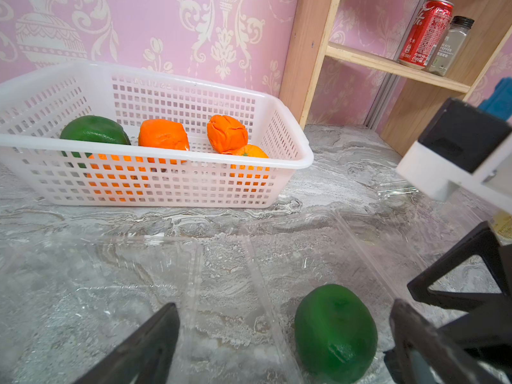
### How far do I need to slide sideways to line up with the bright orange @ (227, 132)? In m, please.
0.103m left

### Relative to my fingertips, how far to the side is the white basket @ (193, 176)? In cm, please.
10.8cm left

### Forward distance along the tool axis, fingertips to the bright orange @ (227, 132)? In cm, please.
roughly 32.2cm

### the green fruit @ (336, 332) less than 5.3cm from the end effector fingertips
no

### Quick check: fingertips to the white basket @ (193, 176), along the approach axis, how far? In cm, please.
roughly 16.9cm

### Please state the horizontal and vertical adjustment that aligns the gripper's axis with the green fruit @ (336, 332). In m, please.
0.039m right and 0.082m down

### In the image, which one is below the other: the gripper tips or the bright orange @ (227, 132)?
the gripper tips

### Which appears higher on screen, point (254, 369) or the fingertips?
the fingertips

